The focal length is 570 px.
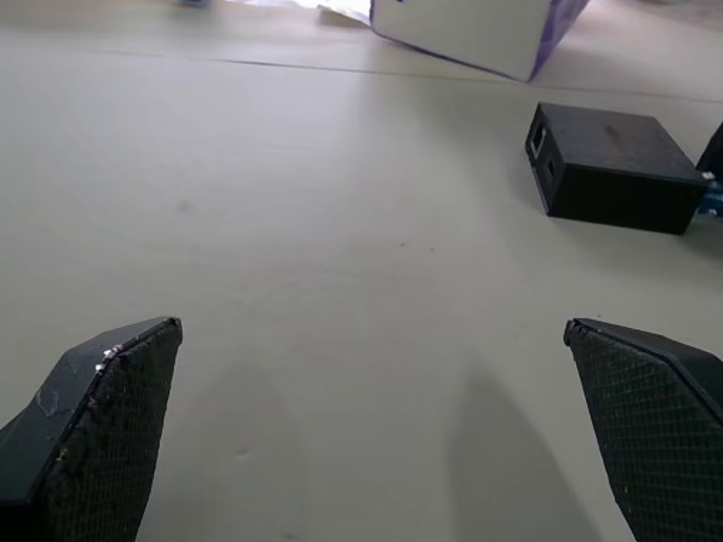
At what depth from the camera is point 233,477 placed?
0.10 meters

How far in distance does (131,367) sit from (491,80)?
25.7cm

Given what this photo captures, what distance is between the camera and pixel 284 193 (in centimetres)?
17.7

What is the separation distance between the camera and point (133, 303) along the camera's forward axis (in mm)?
129

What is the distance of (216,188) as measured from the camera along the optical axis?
0.568 ft

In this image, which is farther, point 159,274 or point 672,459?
point 159,274

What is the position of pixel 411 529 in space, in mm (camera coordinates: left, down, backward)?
(-9, 46, -99)

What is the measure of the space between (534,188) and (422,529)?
14.1 centimetres

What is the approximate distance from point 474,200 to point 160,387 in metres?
0.13

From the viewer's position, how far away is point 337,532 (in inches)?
3.78

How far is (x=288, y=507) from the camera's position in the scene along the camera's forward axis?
3.85 inches

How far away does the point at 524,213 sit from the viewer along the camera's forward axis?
0.19 m

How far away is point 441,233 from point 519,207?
37 millimetres

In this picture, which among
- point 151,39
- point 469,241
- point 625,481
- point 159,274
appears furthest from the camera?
point 151,39

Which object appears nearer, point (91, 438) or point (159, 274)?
point (91, 438)

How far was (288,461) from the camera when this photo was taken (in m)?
0.10

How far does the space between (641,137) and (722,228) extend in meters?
0.04

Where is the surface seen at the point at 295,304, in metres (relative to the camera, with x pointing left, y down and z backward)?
(0.016, 0.008, -0.140)

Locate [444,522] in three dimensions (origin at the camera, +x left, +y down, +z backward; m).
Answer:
(-0.015, 0.046, -0.101)

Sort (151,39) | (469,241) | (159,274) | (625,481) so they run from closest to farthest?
1. (625,481)
2. (159,274)
3. (469,241)
4. (151,39)

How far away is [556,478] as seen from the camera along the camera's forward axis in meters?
0.11

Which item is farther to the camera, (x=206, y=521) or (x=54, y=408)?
(x=206, y=521)

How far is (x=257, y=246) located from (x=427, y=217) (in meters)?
0.06
